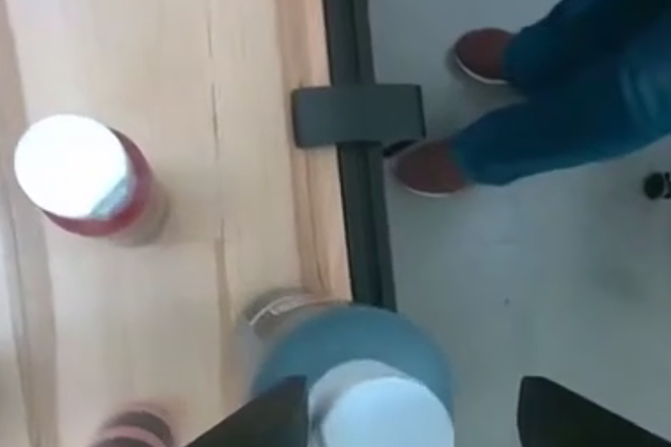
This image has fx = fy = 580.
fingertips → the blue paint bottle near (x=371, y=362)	0.6 inches.
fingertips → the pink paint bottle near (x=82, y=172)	4.2 inches.
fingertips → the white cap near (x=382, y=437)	0.5 inches.
